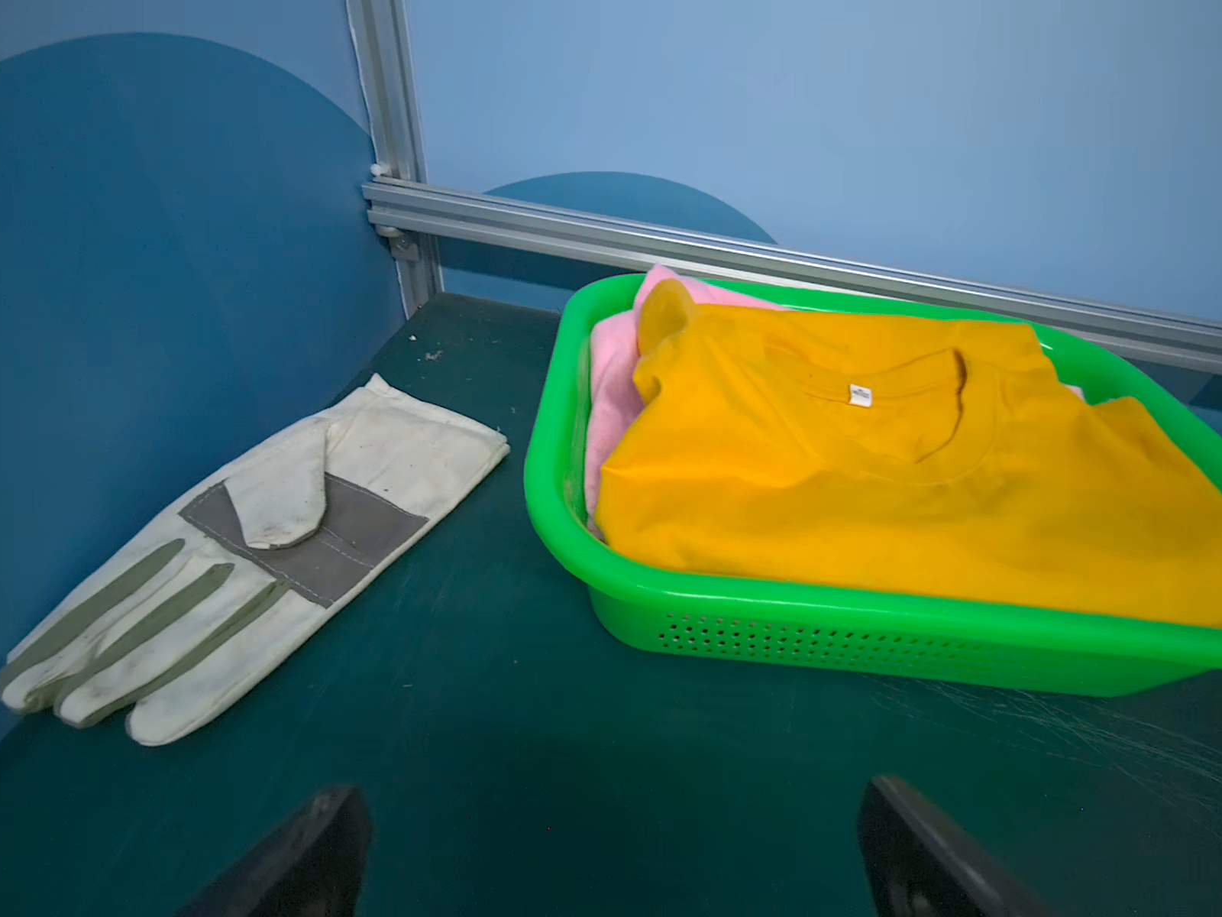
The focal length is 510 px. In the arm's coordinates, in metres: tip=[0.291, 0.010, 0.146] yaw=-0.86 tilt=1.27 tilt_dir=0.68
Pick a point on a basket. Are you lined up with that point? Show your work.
Basket: at (734, 606)
Spot straight below the gripper: (585, 900)
Gap right in the image ≈ 0.051 m
Gap up in the image ≈ 0.076 m
Image right, in the arm's axes = (cos(yaw), sin(yaw)) = (cos(-0.86), sin(-0.86)) = (0.652, -0.758)
Image up, in the arm's axes = (-sin(yaw), cos(yaw)) = (0.758, 0.652)
Move = gap right · image right + gap up · image up = 0.051 · (0.652, -0.758) + 0.076 · (0.758, 0.652) = (0.091, 0.011) m
Target = tip + move = (0.291, 0.010) + (0.091, 0.011) = (0.382, 0.021) m
Length of the move = √(0.091² + 0.011²) = 0.092 m
Lined up (within 0.02 m)? 0.092 ≥ 0.02, so no
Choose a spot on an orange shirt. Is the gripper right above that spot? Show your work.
Orange shirt: at (887, 453)
Spot straight below the gripper: (585, 900)
Gap right in the image ≈ 0.150 m
Gap up in the image ≈ 0.170 m
Image right, in the arm's axes = (cos(yaw), sin(yaw)) = (cos(-0.86), sin(-0.86)) = (0.652, -0.758)
Image up, in the arm's axes = (-sin(yaw), cos(yaw)) = (0.758, 0.652)
Move = gap right · image right + gap up · image up = 0.150 · (0.652, -0.758) + 0.170 · (0.758, 0.652) = (0.227, -0.003) m
Target = tip + move = (0.291, 0.010) + (0.227, -0.003) = (0.518, 0.007) m
Length of the move = √(0.227² + (-0.003)²) = 0.227 m
Lined up (within 0.02 m)? 0.227 ≥ 0.02, so no
